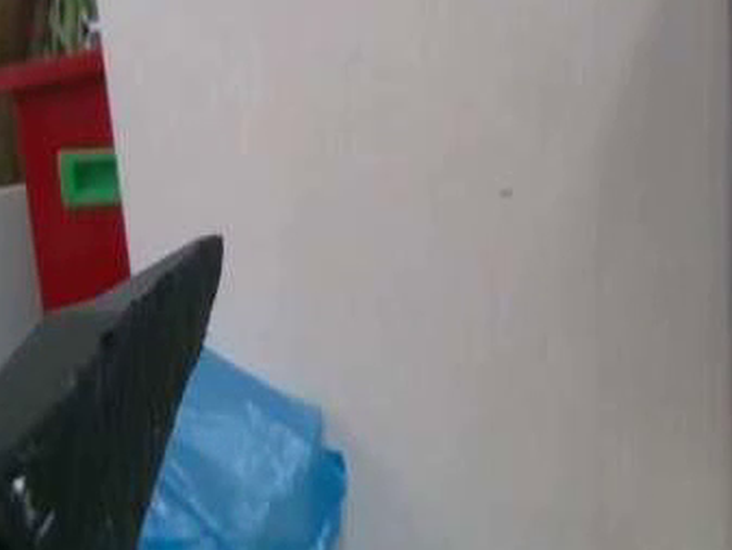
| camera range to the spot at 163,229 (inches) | 20.2 |
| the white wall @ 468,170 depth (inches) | 18.2 |
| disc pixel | No disc visible. |
